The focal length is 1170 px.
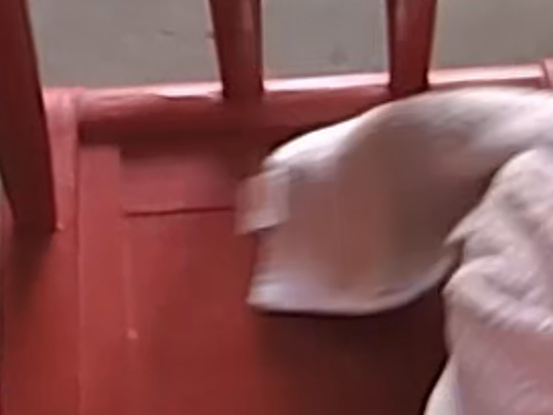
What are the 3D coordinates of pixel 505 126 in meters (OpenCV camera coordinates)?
(0.106, -0.038, 0.541)

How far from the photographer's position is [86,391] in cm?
63.4

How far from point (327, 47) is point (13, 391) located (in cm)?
51.7

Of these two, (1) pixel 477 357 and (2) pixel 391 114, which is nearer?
(1) pixel 477 357

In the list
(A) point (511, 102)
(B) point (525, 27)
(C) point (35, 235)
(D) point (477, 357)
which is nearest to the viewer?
(D) point (477, 357)

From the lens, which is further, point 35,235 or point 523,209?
point 35,235

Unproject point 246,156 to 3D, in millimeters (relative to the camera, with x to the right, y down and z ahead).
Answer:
(-18, -29, 678)

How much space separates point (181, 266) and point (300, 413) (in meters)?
0.106

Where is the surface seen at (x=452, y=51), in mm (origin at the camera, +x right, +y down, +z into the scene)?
(153, -135, 1008)

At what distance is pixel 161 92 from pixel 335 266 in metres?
0.145

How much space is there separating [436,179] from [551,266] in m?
0.129

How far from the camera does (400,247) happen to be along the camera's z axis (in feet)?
1.988

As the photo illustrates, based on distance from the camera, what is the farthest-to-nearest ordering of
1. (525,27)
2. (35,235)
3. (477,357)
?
(525,27), (35,235), (477,357)

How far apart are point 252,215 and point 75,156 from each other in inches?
4.18

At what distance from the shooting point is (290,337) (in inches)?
25.77

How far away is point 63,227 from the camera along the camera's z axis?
649mm

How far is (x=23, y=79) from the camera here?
1.876ft

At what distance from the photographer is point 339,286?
0.634 m

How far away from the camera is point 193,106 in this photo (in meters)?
0.672

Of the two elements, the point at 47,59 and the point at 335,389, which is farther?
the point at 47,59

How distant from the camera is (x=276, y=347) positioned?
654mm

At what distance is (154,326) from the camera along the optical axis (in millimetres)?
652

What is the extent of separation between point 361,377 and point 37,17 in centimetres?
50.9
